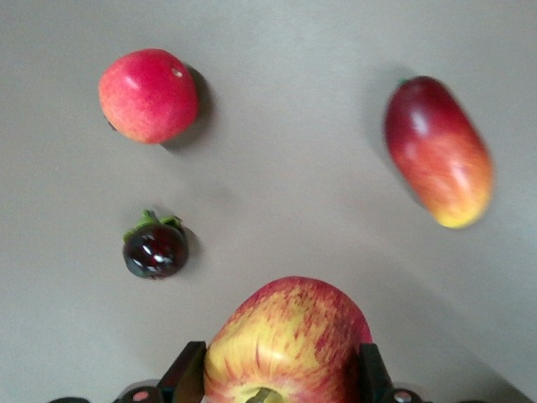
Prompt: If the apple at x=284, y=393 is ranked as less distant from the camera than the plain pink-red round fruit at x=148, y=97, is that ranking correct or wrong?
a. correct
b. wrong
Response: a

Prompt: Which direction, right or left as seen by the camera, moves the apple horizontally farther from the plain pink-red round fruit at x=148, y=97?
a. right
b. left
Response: a

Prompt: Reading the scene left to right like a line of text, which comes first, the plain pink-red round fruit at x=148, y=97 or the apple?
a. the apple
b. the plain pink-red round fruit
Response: b

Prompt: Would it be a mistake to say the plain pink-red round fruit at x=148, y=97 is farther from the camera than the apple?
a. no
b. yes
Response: a

